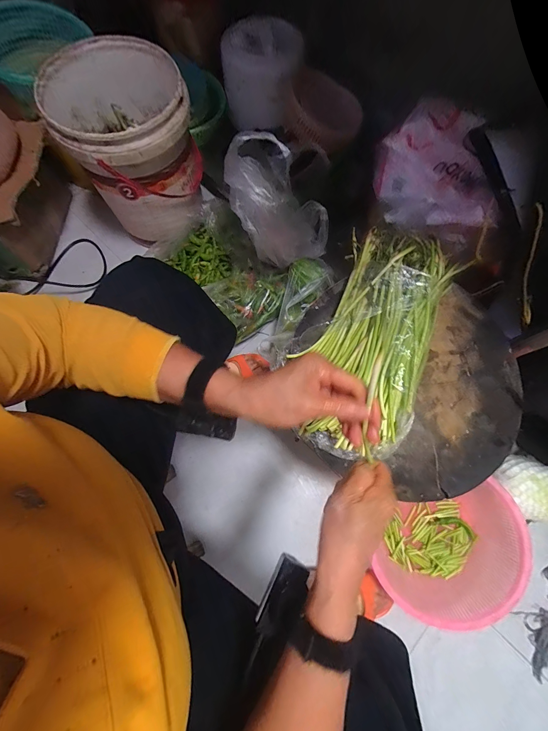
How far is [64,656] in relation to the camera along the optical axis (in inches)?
6.56

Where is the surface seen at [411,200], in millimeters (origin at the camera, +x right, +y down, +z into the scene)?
(263, -314, 553)

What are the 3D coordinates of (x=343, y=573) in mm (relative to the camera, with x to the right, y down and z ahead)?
(63, 190, 264)

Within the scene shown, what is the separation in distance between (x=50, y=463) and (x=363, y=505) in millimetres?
268

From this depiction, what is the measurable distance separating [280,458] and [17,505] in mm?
657

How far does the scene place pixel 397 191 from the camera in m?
0.58

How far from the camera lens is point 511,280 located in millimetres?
597

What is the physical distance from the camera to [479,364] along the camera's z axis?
1.746 feet

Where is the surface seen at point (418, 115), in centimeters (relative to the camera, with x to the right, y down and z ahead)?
(27.0, -46.7, 54.1)

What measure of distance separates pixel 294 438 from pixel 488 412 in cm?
44.7

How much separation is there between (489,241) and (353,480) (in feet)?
1.83

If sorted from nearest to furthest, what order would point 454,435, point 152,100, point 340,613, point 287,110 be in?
point 340,613, point 454,435, point 152,100, point 287,110

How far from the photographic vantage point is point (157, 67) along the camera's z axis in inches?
26.17

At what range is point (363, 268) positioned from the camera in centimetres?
53.6

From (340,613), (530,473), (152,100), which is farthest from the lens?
(152,100)

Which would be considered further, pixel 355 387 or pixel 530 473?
pixel 530 473

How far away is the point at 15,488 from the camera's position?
0.18 metres

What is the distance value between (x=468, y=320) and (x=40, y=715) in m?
0.69

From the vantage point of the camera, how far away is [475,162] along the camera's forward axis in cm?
52.5

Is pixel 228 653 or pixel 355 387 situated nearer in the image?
pixel 355 387

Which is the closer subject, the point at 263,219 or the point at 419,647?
the point at 263,219

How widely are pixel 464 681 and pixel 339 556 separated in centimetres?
78.4

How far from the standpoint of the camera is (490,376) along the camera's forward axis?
1.729 feet
